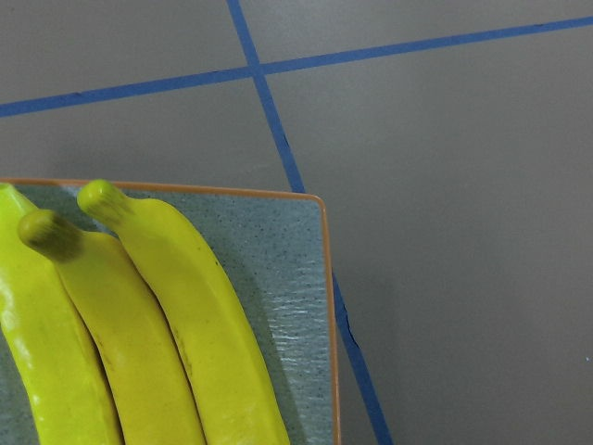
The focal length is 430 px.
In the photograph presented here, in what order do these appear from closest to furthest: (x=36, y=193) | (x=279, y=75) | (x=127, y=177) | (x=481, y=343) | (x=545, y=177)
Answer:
1. (x=36, y=193)
2. (x=127, y=177)
3. (x=481, y=343)
4. (x=279, y=75)
5. (x=545, y=177)

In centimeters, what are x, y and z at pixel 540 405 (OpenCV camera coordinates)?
(18.4, 13.7, 32.2)

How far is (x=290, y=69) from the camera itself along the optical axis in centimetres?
35.6

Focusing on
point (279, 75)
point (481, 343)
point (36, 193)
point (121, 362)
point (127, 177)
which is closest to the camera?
point (121, 362)

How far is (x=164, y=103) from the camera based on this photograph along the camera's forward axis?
323 mm

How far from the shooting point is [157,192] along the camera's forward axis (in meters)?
0.246

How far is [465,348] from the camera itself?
322mm

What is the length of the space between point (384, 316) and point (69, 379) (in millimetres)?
206

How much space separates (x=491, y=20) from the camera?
42.4 cm

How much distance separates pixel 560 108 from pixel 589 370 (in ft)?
0.783

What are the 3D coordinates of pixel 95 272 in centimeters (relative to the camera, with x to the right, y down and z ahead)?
(-9.1, 2.2, 19.6)

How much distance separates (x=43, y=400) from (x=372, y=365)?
7.96 inches

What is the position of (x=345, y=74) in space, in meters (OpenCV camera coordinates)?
(0.042, -0.128, 0.367)

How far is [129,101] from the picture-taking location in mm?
318

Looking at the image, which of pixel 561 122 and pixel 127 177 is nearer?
pixel 127 177

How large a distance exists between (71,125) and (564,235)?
0.404 meters

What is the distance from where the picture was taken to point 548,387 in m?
0.328

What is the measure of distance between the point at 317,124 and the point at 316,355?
18.7cm

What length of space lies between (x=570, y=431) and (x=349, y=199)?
24.1 centimetres

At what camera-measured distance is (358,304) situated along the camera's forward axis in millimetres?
313

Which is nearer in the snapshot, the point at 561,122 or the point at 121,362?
the point at 121,362

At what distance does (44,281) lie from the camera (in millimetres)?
199

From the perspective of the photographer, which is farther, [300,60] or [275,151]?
[300,60]
